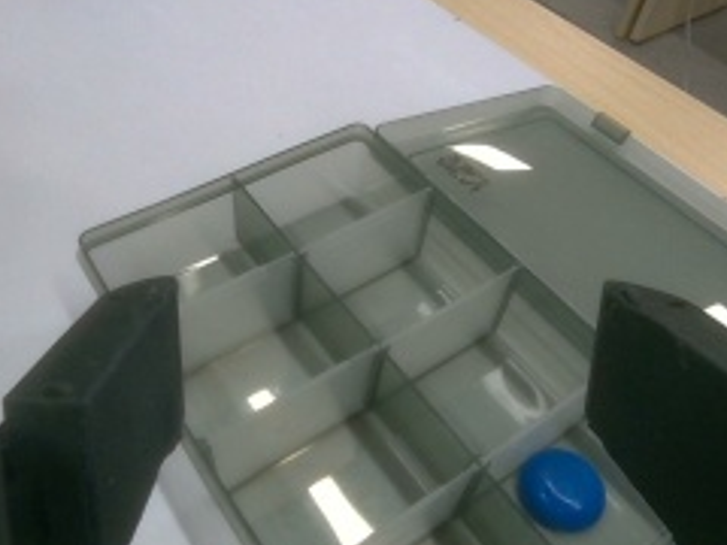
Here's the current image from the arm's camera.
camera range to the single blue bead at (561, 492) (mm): 220
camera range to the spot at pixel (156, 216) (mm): 243
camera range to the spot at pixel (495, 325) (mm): 262
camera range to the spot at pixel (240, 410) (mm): 236
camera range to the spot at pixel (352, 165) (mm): 294
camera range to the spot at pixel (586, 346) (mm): 231
